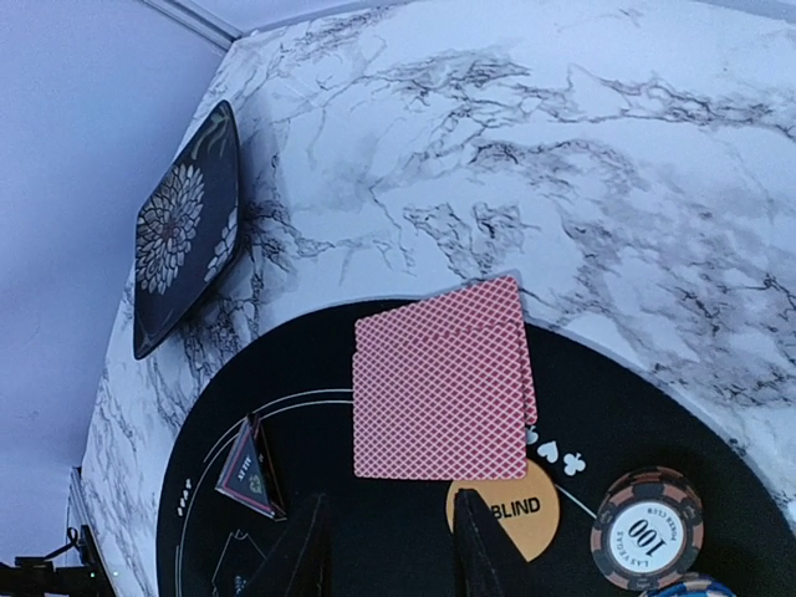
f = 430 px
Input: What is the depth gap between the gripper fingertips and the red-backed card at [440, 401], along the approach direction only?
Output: The red-backed card at [440, 401] is 8 centimetres ahead.
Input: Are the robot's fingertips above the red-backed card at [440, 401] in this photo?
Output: No.
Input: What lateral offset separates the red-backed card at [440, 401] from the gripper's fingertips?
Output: Maybe 2 centimetres right.
